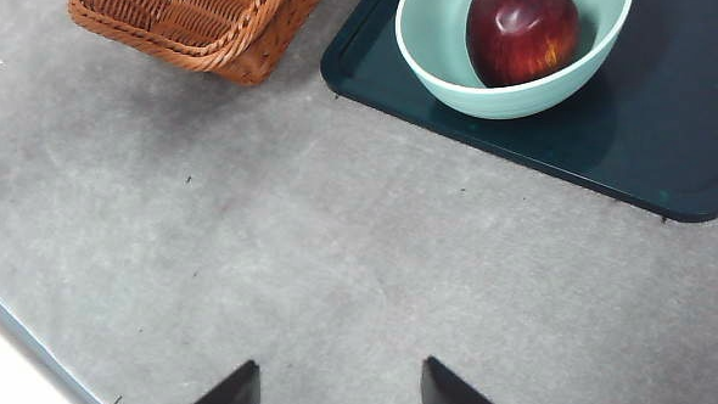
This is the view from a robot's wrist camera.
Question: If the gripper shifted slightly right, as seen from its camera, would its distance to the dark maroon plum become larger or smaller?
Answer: Smaller

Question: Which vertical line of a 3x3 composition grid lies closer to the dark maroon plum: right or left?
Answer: Right

